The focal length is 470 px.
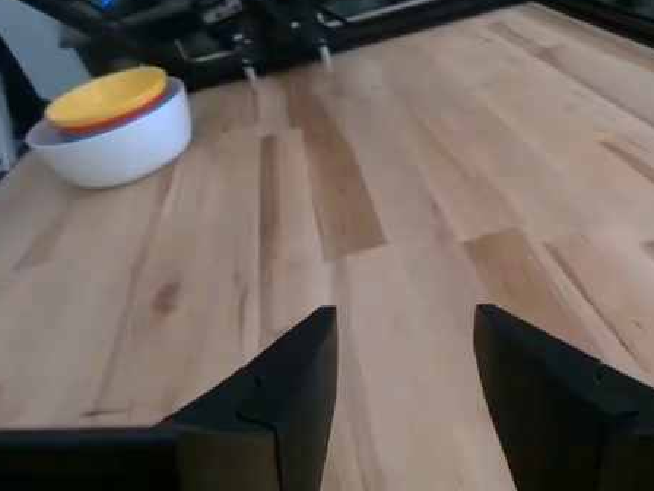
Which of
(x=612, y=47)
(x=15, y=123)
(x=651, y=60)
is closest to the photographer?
(x=651, y=60)

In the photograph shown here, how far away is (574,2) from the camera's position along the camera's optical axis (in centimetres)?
56.5

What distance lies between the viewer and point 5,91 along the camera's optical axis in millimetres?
667

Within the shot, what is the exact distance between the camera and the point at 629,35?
48.6cm

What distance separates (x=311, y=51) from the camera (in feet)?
2.189

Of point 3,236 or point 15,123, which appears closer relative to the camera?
point 3,236

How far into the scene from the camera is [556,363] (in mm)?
73

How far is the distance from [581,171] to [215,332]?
0.273 meters

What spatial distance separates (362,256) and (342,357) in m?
0.081

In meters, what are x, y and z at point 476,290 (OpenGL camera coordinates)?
(0.086, -0.026, -0.267)

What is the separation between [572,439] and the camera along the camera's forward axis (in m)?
0.064

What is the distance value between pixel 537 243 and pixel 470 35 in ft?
1.392

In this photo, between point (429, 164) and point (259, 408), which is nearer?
point (259, 408)

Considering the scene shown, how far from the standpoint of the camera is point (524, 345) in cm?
8.0

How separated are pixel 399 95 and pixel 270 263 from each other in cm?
27.0

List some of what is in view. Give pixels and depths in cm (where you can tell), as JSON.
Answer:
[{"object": "white bowl", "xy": [111, 151], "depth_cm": 46.1}, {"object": "yellow bowl", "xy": [108, 97]}]

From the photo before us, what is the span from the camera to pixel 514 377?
8.2cm

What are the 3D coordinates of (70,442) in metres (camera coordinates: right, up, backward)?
(-0.019, -0.014, -0.036)
